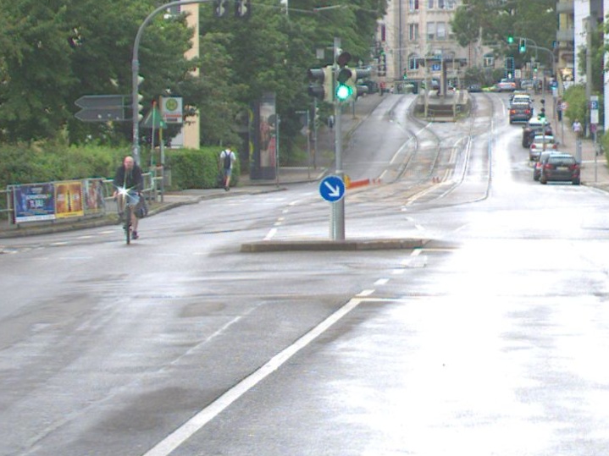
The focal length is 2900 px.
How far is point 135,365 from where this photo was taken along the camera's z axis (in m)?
23.1

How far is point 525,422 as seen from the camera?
17894 millimetres

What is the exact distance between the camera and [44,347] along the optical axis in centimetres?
2570

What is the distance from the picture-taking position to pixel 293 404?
760 inches

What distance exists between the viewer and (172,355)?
24178mm

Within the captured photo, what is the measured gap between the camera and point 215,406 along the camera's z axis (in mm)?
19322

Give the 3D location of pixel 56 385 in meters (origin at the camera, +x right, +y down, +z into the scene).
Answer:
(-1.78, 1.12, 21.00)

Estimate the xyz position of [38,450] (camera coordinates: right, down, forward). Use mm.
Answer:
(-1513, 1260, 16713)

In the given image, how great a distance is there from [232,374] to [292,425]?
4.07m

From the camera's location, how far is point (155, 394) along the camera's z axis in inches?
793

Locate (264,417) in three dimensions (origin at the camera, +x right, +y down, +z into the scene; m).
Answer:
(-0.25, 1.20, 18.53)

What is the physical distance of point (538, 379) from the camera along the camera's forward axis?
69.6 ft

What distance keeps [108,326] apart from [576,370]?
25.5 ft

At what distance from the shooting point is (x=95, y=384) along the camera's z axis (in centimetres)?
2099
